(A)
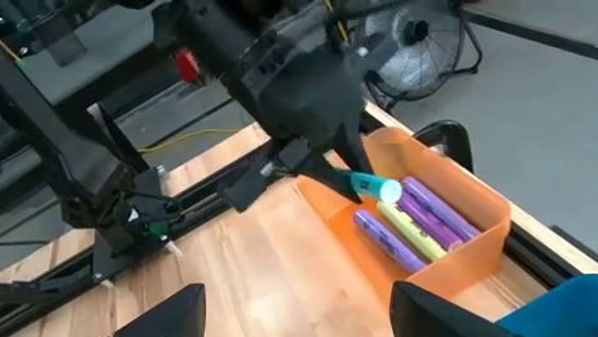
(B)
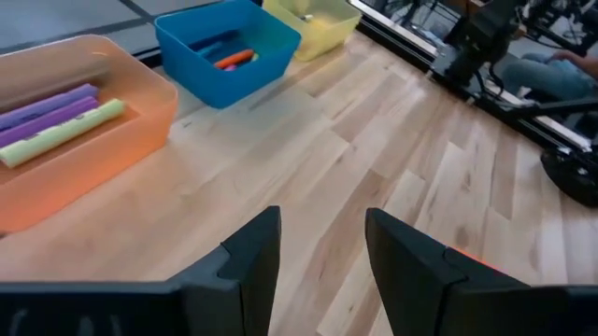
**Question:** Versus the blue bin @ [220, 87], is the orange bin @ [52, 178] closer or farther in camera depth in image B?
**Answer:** Closer.

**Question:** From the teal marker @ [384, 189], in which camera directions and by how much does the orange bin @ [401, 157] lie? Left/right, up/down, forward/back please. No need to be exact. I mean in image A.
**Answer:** 58 millimetres right / 48 millimetres up / 133 millimetres forward.

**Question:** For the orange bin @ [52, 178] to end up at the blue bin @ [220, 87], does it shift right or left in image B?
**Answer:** Right.

